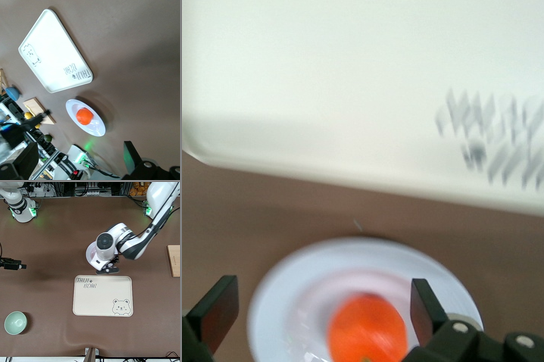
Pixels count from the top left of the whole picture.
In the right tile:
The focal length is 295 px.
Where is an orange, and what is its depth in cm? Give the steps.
Pixel: (368, 328)
Opposite edges: (329, 327), (405, 327)
Apparent size = 405 − 329 = 76 px
Physical size ≈ 7.0 cm
Depth = focal length × physical size ÷ apparent size = 295 × 7.0 ÷ 76 = 27.2 cm
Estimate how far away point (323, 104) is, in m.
0.25
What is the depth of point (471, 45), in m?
0.22
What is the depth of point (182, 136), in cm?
27.1
